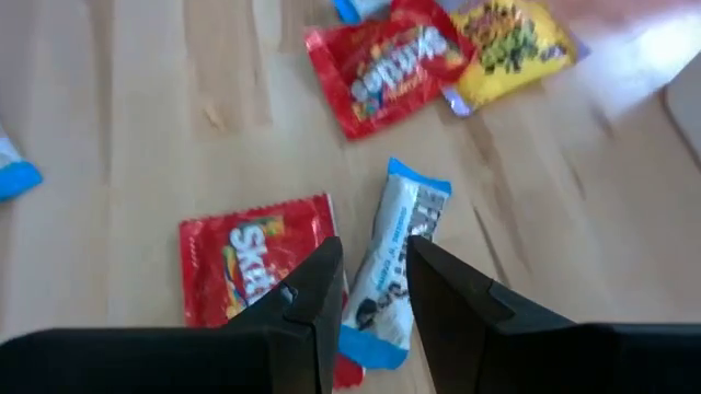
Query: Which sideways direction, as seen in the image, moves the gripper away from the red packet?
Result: Right.
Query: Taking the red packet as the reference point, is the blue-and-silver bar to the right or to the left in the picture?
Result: Right.
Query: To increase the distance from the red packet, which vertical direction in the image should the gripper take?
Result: Up.
